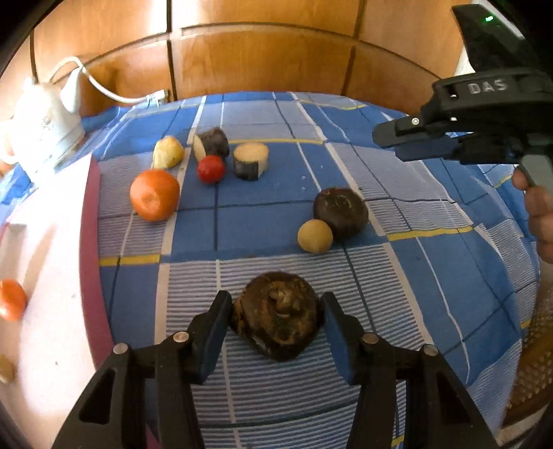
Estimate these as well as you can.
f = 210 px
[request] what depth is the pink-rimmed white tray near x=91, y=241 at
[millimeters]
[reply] It's roughly 120 mm from the lens.
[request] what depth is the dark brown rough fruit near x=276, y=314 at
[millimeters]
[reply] It's roughly 97 mm from the lens.
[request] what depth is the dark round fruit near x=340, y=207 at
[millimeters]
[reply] It's roughly 152 mm from the lens.
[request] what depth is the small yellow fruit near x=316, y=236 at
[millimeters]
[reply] It's roughly 139 mm from the lens.
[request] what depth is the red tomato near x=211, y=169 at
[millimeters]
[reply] It's roughly 175 mm from the lens.
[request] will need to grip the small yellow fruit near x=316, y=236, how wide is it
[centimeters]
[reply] It measures about 2.4 cm.
